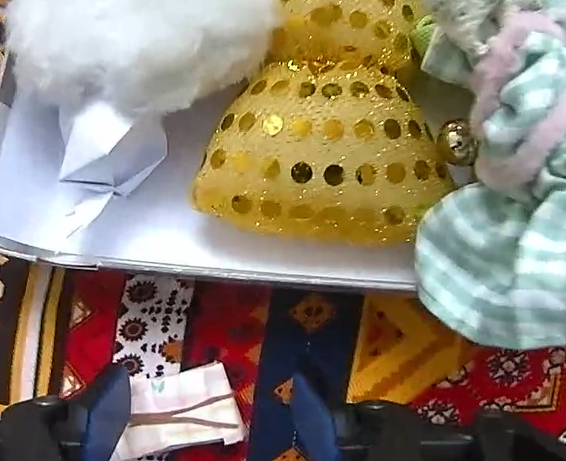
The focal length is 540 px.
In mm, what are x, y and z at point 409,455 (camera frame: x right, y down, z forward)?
(20, 35, 78)

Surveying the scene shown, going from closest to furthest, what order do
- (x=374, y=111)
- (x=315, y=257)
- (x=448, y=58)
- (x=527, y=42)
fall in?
(x=527, y=42), (x=448, y=58), (x=374, y=111), (x=315, y=257)

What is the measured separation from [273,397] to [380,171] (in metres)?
0.080

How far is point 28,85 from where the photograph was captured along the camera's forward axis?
154 mm

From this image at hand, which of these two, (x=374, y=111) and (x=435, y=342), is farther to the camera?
(x=435, y=342)

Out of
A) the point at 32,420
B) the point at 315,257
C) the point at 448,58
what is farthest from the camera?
the point at 315,257

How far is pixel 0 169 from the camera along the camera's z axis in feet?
0.535

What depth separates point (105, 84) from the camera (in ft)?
0.480

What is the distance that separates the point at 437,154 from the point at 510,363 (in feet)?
0.244

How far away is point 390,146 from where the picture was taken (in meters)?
0.149

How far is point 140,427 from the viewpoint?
16.3 cm

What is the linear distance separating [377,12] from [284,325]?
0.105 meters

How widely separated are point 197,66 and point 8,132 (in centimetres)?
7.3

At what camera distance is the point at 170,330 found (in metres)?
0.176

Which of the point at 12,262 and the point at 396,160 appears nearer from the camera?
the point at 396,160

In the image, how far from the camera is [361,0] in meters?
0.159

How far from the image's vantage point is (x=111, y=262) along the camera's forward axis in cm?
14.8

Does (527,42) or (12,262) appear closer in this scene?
(527,42)

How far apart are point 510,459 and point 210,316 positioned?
121mm

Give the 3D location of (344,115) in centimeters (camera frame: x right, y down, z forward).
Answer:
(1.7, -3.2, 14.8)

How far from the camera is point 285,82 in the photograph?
0.155m

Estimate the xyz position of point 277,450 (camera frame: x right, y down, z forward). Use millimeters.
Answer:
(-1, 72, 169)

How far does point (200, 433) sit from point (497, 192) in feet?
0.373
